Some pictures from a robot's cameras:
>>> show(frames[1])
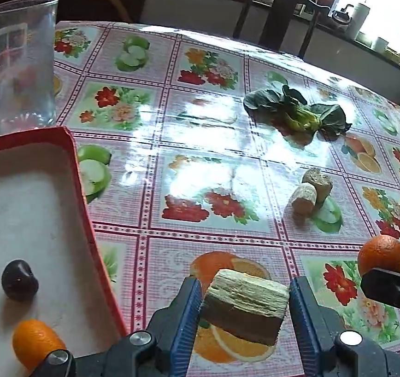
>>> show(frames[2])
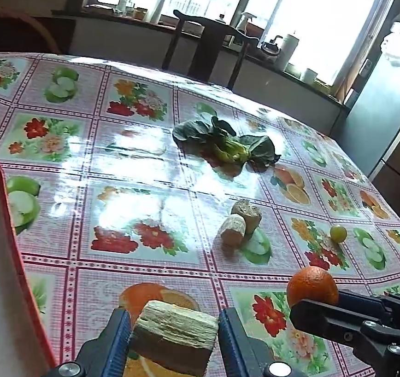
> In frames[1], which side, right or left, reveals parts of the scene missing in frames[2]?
left
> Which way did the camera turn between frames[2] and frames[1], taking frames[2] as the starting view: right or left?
left
